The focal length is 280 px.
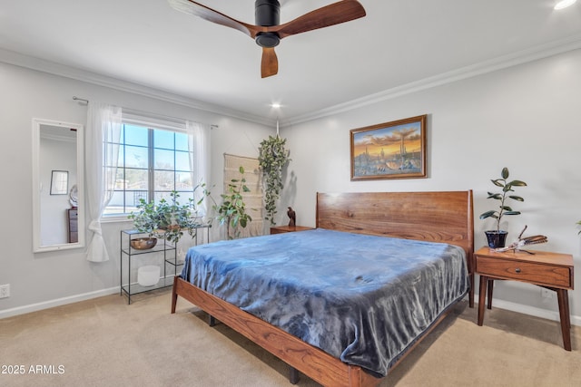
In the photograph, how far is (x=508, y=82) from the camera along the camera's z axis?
292 centimetres

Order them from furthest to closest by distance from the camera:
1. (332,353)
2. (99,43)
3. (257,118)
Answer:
1. (257,118)
2. (99,43)
3. (332,353)

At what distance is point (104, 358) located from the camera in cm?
206

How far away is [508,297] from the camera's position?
9.61 ft

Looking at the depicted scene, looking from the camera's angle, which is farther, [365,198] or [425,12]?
[365,198]

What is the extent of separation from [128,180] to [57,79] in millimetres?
1315

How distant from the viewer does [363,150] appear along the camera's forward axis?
407cm

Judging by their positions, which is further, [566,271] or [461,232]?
[461,232]

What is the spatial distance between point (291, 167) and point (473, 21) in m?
3.36

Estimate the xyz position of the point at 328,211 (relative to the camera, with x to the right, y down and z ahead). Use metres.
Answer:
(0.59, 0.28, 4.34)

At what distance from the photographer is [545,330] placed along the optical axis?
97.0 inches

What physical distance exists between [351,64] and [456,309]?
2.85 metres

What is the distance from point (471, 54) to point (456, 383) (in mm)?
2933

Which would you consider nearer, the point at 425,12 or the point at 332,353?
the point at 332,353

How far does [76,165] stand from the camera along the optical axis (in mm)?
3191

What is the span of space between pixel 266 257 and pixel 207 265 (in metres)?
0.53

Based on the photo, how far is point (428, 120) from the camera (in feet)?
11.4

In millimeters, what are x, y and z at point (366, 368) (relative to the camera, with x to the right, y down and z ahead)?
(385, 891, 1415)

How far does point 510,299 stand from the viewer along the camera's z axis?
115 inches

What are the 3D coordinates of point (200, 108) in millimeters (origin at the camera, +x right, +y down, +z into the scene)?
(-1377, -1301, 4242)

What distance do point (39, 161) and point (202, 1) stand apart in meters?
2.48

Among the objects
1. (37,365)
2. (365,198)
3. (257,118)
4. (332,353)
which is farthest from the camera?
(257,118)

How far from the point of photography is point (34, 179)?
2934 millimetres
